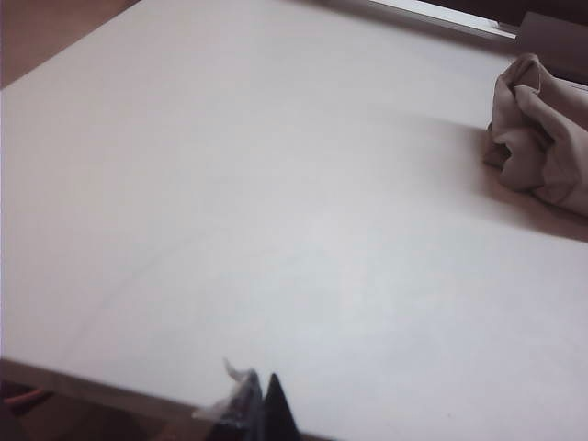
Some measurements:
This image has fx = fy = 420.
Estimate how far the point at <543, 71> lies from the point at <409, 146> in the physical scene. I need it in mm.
~146mm
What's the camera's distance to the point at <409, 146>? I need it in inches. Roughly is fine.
It's roughly 15in from the lens.
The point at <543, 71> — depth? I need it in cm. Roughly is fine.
39cm, roughly.
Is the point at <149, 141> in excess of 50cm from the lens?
no
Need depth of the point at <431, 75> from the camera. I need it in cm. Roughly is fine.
Looks like 52cm.
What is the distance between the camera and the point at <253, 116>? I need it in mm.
The camera is 377mm from the point at <253, 116>.
